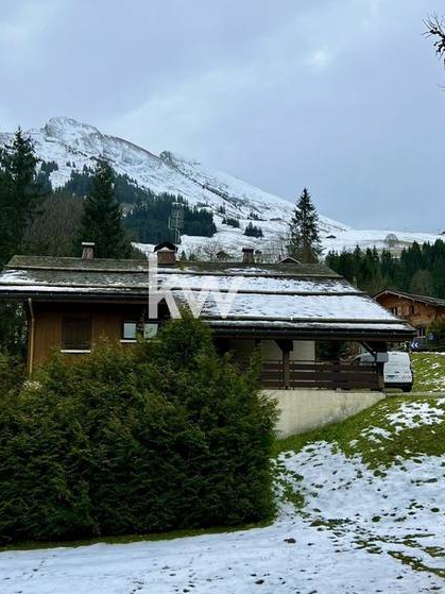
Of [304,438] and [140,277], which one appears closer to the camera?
[304,438]

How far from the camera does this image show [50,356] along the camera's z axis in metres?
13.9

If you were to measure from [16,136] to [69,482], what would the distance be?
4122 centimetres

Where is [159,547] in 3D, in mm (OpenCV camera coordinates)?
(-1179, 4701, 11376)

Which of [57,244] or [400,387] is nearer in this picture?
[400,387]

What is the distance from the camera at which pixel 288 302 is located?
73.2 ft

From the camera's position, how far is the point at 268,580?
8.68m

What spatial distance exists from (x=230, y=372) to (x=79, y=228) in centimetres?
3599

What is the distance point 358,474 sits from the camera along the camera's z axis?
15.3 metres

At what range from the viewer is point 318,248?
6234 cm

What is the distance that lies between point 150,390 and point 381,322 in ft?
33.2

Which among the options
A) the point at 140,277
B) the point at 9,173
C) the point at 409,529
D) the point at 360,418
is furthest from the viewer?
the point at 9,173

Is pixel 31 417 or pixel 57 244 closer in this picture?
pixel 31 417

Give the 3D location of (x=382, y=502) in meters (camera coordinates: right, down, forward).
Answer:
(3.60, 4.61, 13.86)

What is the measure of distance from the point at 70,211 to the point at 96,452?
43725mm

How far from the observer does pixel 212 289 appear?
2304 centimetres

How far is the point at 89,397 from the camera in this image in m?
13.1

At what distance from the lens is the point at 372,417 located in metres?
18.2

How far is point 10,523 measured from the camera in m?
12.1

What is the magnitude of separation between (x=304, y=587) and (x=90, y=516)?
5601 mm

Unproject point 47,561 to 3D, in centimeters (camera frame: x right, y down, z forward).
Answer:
(-311, 469, 1068)

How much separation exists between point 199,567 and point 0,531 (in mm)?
4886

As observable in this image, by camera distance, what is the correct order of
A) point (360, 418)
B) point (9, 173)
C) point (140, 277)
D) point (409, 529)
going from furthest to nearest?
point (9, 173), point (140, 277), point (360, 418), point (409, 529)
